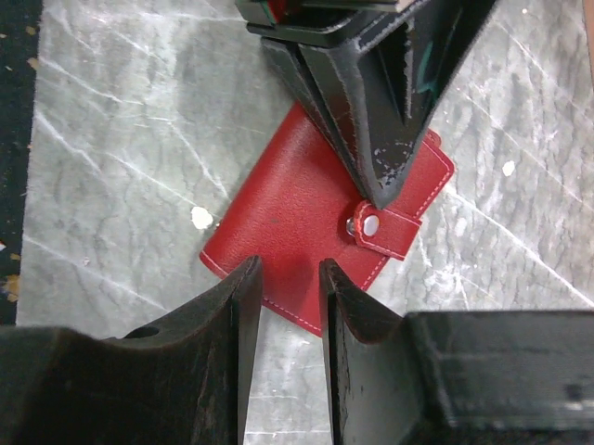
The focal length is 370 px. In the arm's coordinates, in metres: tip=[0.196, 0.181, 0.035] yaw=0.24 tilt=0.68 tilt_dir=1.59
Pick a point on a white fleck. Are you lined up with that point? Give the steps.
White fleck: at (202, 220)
Where the gripper would land if lowered straight down: (291, 251)
Error right in the picture ≈ -0.039 m
Error up in the picture ≈ 0.013 m
Picture right, in the arm's axes = (cos(yaw), sin(yaw)) = (cos(0.24), sin(0.24)) = (0.971, 0.238)
Picture up, in the arm's axes = (-sin(yaw), cos(yaw)) = (-0.238, 0.971)
Move = error right · picture right + error up · picture up = -0.039 · (0.971, 0.238) + 0.013 · (-0.238, 0.971) = (-0.041, 0.003) m
Target = tip + move = (0.196, 0.181) + (-0.041, 0.003) = (0.155, 0.184) m
Length of the move = √((-0.041)² + 0.003²) = 0.041 m
Lined up (within 0.02 m)? 0.041 ≥ 0.02, so no
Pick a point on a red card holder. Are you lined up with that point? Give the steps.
Red card holder: at (298, 213)
Where the gripper would land if lowered straight down: (291, 251)
Error right in the picture ≈ 0.003 m
Error up in the picture ≈ 0.018 m
Picture right, in the arm's axes = (cos(yaw), sin(yaw)) = (cos(0.24), sin(0.24)) = (0.971, 0.238)
Picture up, in the arm's axes = (-sin(yaw), cos(yaw)) = (-0.238, 0.971)
Move = error right · picture right + error up · picture up = 0.003 · (0.971, 0.238) + 0.018 · (-0.238, 0.971) = (-0.001, 0.018) m
Target = tip + move = (0.196, 0.181) + (-0.001, 0.018) = (0.195, 0.199) m
Length of the move = √((-0.001)² + 0.018²) = 0.018 m
Lined up (within 0.02 m)? 0.018 < 0.02, so yes
